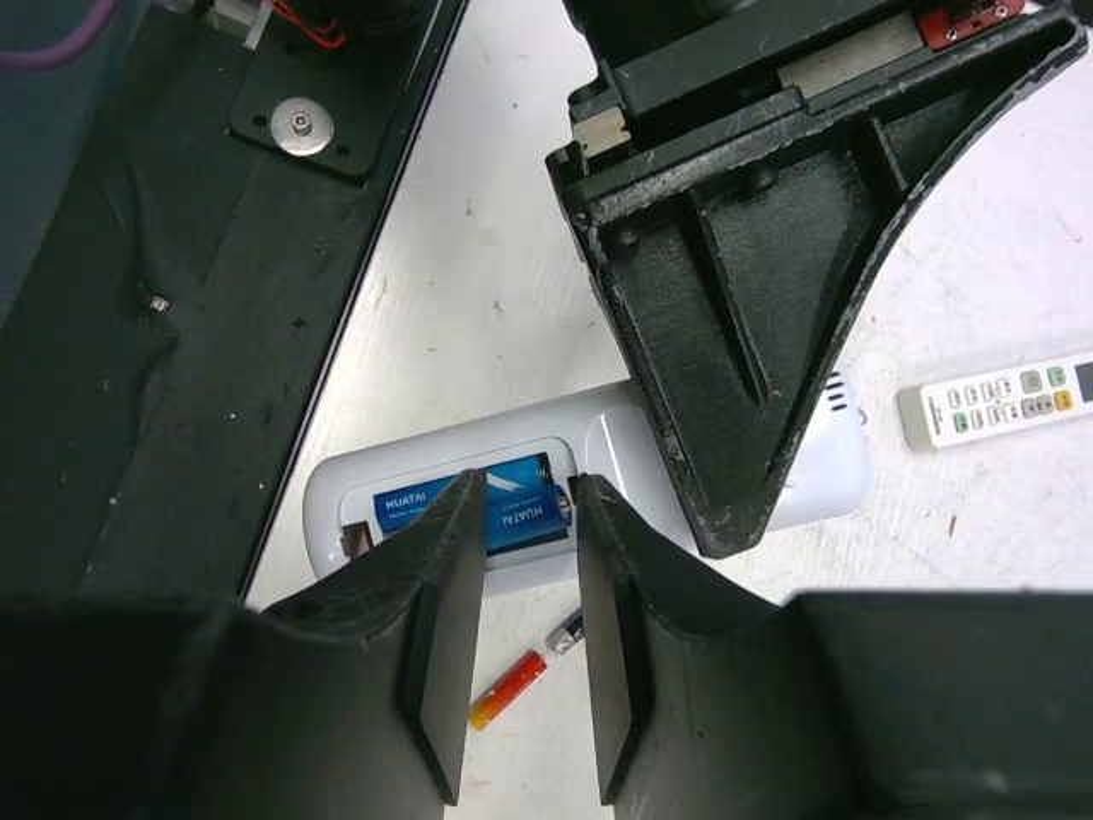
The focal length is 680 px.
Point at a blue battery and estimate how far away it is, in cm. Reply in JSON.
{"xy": [540, 513], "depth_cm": 16.0}
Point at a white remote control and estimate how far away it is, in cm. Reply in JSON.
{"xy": [958, 410], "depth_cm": 36.0}
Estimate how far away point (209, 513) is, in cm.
30.1
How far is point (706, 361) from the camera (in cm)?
14.4
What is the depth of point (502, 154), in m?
0.348
